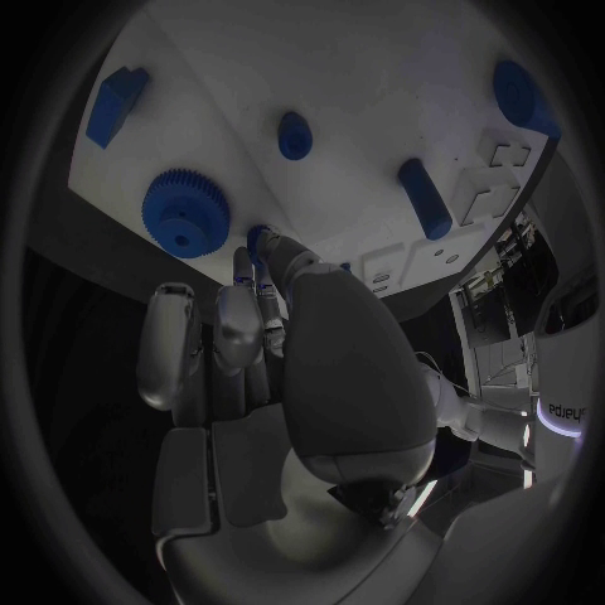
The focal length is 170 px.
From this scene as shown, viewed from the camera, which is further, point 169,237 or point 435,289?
point 435,289

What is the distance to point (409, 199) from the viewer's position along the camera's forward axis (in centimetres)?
9.7

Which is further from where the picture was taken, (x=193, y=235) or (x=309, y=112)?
(x=193, y=235)

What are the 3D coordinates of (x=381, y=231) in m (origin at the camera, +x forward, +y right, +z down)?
(0.145, 0.079, -0.055)

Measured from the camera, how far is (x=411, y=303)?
406 millimetres

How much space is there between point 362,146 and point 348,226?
0.055 m

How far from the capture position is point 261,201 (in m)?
0.106

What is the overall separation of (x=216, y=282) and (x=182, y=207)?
0.379 ft

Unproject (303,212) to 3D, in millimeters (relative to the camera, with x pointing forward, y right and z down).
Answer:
(104, 3, -47)

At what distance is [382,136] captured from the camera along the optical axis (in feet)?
0.203

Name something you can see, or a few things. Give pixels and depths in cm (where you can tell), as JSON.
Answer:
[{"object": "short peg", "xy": [294, 134], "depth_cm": 5.0}, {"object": "blue block", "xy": [120, 101]}, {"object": "blue gear", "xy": [185, 212], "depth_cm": 8.0}, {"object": "blue cylinder", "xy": [426, 198], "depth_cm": 6.5}]

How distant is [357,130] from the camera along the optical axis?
60 millimetres

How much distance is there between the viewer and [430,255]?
7.00 inches

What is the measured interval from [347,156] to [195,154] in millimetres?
81

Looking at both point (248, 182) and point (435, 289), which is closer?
point (248, 182)

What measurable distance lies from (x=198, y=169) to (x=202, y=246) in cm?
4.2

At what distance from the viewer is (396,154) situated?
0.069 metres

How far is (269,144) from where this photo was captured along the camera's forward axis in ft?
0.208
